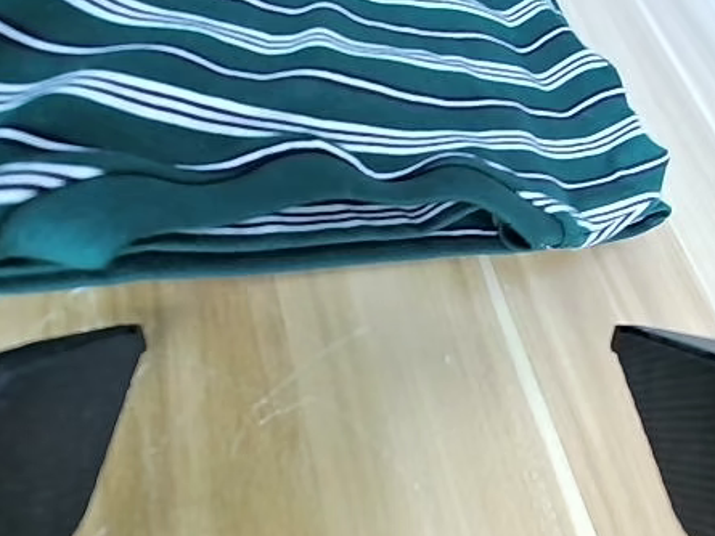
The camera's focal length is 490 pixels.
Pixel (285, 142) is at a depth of 13.7 cm.
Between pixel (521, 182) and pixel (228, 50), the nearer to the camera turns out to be pixel (228, 50).
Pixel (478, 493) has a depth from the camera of 12.9 cm.
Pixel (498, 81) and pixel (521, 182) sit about 5.5 cm from each other.
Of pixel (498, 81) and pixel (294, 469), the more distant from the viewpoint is pixel (498, 81).
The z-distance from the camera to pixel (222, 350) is 11.5 cm.
